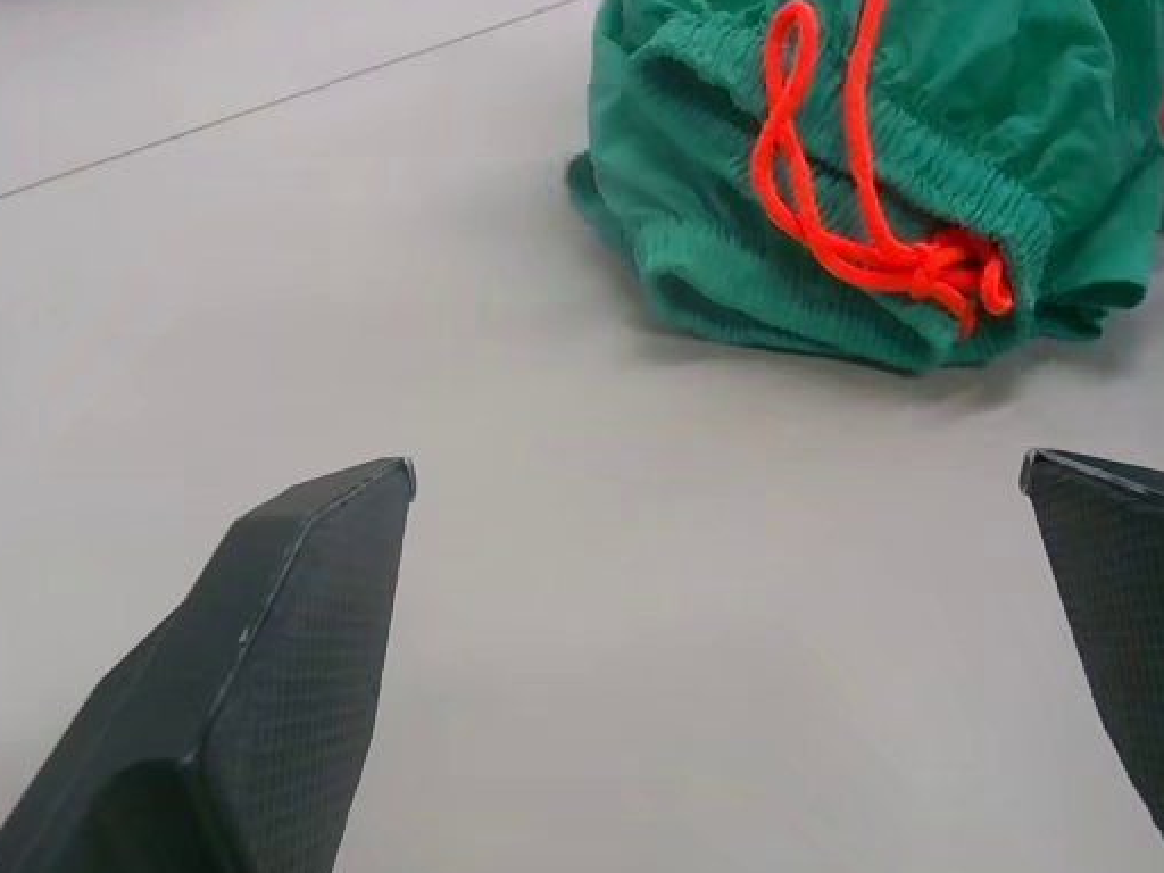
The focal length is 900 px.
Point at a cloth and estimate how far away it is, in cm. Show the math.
Pixel: (1008, 183)
Opposite edges: (589, 118), (1156, 118)
Apparent span = 1156 - 589 = 567 px
Actual span ~ 16.1 cm
Distance from the camera = focal length * actual span / apparent span = 900 * 16.1 / 567 = 25.6 cm
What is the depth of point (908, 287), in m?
0.231
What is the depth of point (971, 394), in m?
0.247
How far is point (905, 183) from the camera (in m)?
0.233
